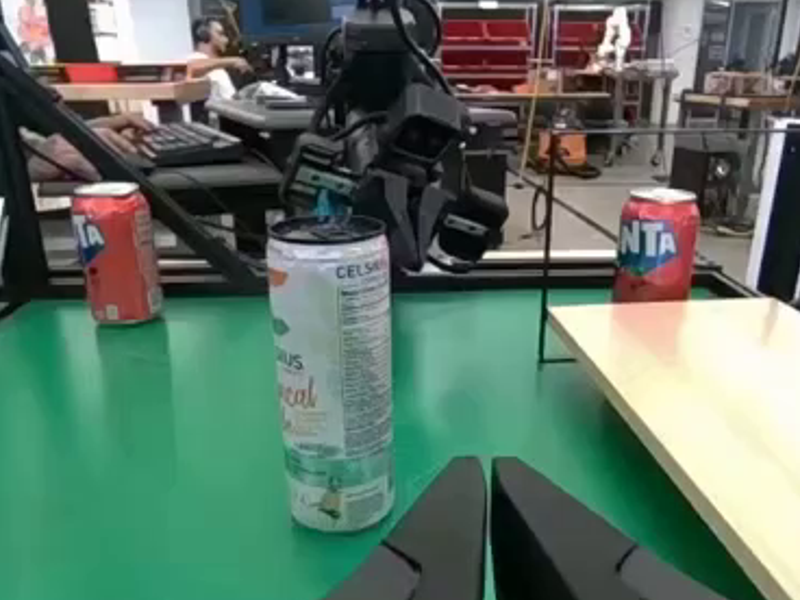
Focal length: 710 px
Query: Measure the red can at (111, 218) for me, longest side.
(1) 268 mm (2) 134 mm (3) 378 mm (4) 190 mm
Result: (2) 134 mm
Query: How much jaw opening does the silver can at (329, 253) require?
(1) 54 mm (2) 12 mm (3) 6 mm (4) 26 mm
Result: (1) 54 mm
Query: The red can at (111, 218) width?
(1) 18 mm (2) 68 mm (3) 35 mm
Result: (2) 68 mm
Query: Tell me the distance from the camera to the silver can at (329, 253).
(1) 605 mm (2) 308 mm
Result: (2) 308 mm
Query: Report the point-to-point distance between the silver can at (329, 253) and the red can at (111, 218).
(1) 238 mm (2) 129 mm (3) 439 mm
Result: (3) 439 mm
